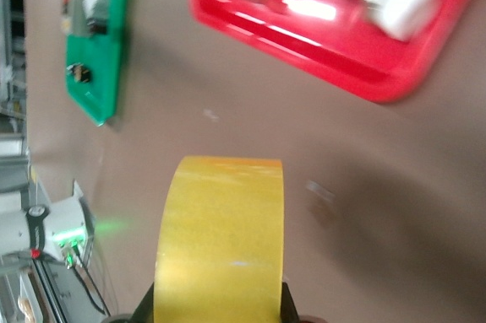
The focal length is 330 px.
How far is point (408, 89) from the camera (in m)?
0.29
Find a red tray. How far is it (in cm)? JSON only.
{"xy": [332, 44], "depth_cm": 32.9}
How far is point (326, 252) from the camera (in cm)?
37.0
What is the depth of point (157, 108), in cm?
59.6
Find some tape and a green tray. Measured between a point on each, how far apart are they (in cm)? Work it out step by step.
Tape: pixel (220, 251), depth: about 12.8 cm
Green tray: pixel (98, 52), depth: about 74.4 cm
Gap across the image: about 45.7 cm
Depth gap = 74.4 - 12.8 = 61.6 cm
Distance = sqrt(gap across the image^2 + depth gap^2) = sqrt(45.7^2 + 61.6^2) = 76.7 cm
